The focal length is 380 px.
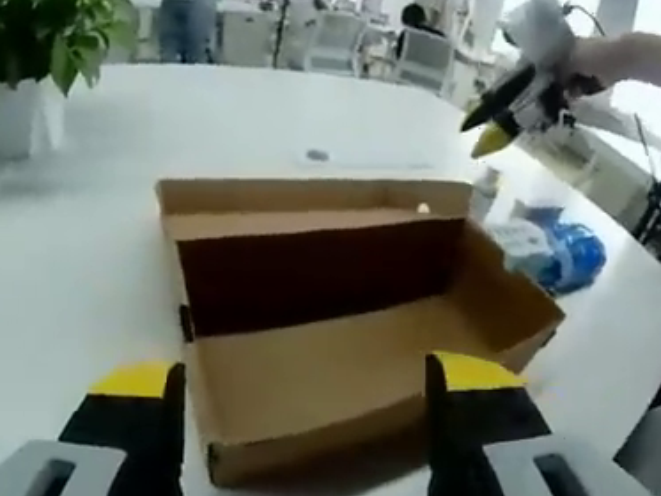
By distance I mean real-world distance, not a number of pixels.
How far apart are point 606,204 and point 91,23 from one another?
2.674 m

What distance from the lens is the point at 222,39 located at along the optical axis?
2.619 metres

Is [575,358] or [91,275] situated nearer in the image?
[91,275]

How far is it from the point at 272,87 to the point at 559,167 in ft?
12.288

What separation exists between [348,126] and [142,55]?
288.1 centimetres

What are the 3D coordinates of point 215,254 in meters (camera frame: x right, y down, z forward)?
(-0.084, 0.006, 0.269)

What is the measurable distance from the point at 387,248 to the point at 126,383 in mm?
279

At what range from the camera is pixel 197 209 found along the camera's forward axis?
0.395 m

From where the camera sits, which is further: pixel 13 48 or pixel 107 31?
pixel 107 31

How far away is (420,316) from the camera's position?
1.228 feet

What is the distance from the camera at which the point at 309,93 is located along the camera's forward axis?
0.899 meters

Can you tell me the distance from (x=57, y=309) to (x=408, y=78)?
312.8 centimetres

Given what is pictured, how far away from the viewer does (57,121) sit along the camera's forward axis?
0.439m

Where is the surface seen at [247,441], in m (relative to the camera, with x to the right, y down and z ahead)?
(-0.037, 0.093, 0.159)

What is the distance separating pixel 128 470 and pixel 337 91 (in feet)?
3.355

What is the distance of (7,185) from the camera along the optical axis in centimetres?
35.5

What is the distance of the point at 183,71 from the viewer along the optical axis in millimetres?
850

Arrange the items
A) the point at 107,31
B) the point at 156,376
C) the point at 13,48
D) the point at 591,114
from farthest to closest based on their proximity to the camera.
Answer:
the point at 591,114
the point at 107,31
the point at 13,48
the point at 156,376

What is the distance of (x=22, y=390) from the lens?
0.648ft

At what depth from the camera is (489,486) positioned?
0.058 meters

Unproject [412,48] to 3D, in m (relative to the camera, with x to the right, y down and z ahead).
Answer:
(0.707, -1.611, 2.737)

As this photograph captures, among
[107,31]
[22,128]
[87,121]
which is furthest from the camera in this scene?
[87,121]
